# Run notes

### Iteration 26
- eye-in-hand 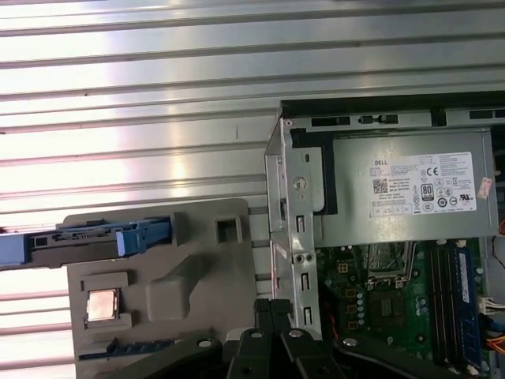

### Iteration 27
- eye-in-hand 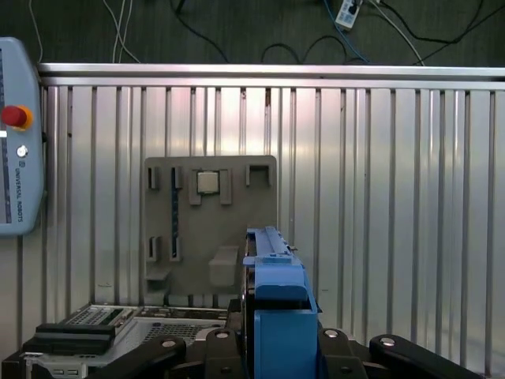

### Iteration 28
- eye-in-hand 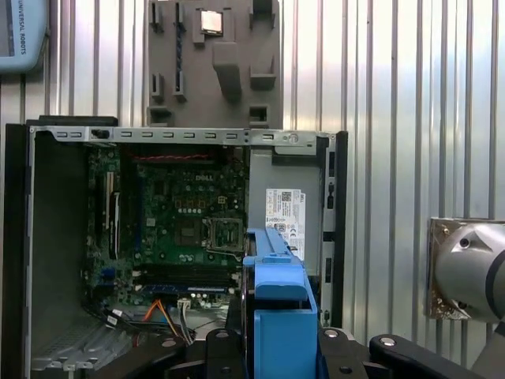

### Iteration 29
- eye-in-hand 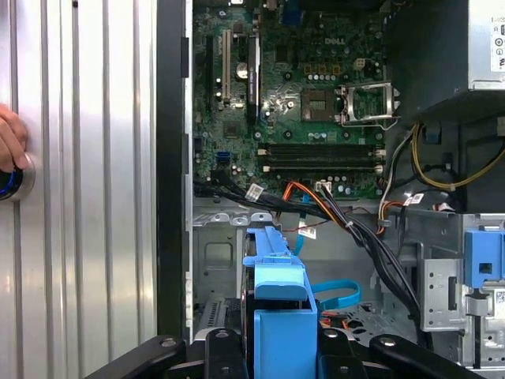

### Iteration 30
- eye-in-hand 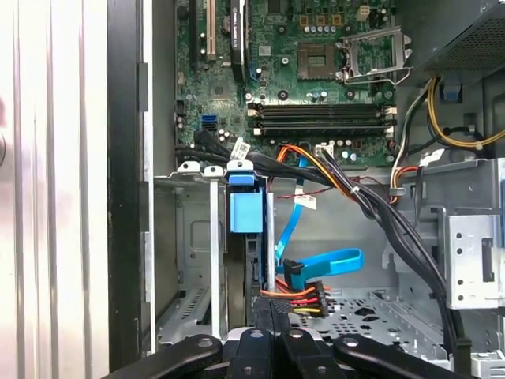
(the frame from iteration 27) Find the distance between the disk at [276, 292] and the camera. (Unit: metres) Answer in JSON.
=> {"answer_m": 0.111}
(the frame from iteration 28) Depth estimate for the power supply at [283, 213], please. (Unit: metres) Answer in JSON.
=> {"answer_m": 0.340}
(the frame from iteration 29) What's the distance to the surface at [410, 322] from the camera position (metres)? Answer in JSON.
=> {"answer_m": 0.348}
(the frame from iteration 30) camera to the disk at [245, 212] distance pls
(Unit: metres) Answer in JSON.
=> {"answer_m": 0.206}
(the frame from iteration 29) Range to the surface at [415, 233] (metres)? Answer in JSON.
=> {"answer_m": 0.333}
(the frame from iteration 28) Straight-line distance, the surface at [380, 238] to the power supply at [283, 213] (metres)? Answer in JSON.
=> {"answer_m": 0.240}
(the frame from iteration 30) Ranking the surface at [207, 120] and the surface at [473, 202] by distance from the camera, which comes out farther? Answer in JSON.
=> {"answer": "surface at [207, 120]"}
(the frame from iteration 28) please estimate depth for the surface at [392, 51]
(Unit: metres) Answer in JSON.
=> {"answer_m": 0.498}
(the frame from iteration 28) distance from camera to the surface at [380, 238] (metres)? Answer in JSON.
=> {"answer_m": 0.499}
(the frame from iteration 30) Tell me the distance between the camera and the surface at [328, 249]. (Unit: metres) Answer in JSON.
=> {"answer_m": 0.364}
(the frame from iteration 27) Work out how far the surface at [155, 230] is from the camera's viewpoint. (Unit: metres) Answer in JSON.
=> {"answer_m": 0.493}
